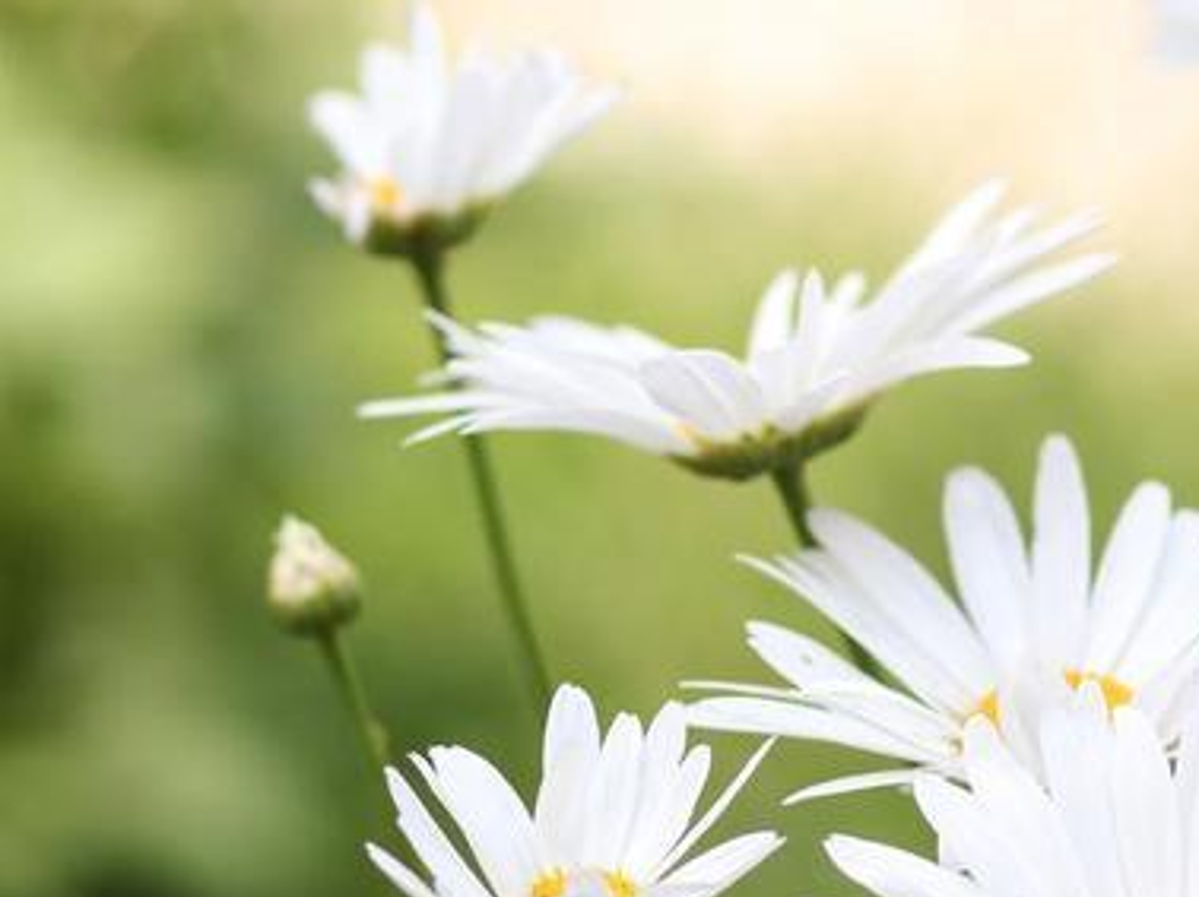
Judging from the image, the white chamomile flower at (778,362) is about 6.3 centimetres long.
Looking through the camera, the white chamomile flower at (778,362) is about 42.9 centimetres away.
